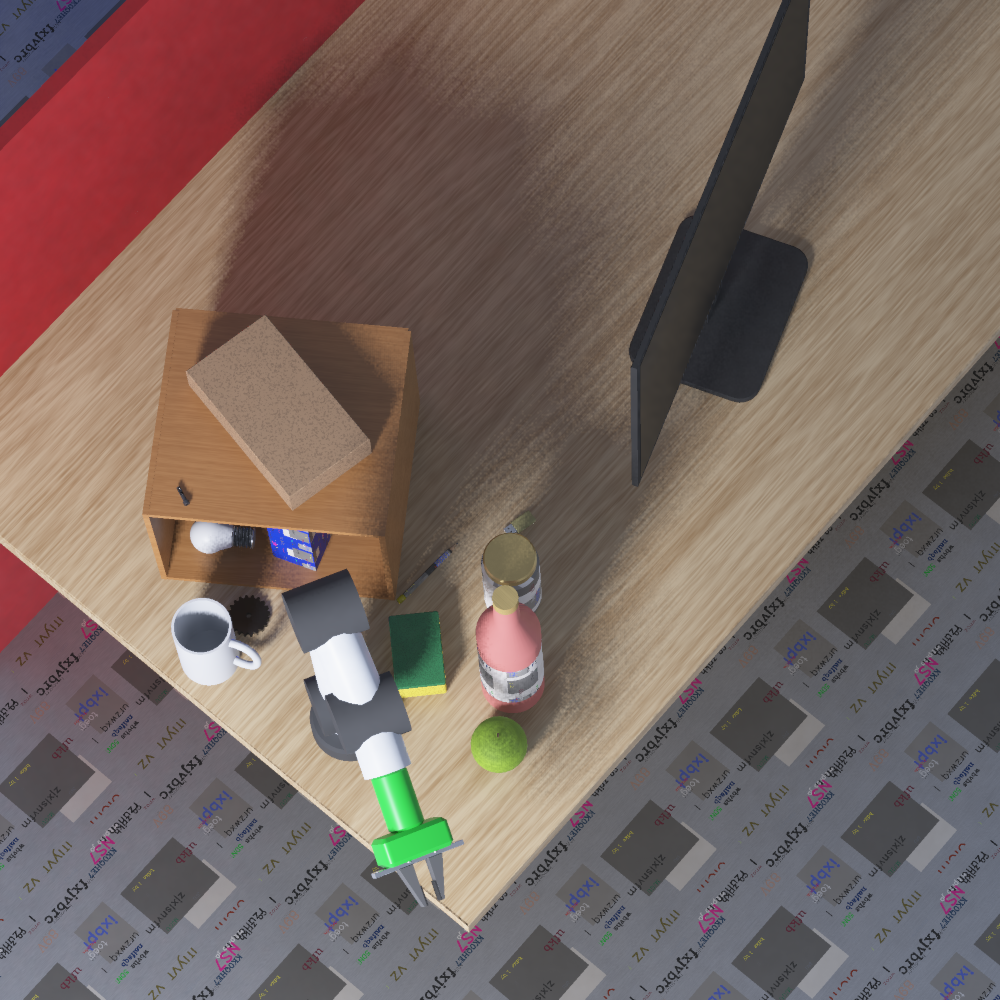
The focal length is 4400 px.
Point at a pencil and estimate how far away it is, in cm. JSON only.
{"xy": [426, 574], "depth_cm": 532.1}
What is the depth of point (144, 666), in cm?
605.7
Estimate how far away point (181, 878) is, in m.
5.945
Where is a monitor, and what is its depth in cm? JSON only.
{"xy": [724, 261], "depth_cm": 530.9}
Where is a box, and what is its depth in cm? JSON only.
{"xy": [279, 412], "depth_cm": 512.7}
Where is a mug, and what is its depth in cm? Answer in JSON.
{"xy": [209, 642], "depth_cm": 530.1}
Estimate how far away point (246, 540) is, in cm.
531.2
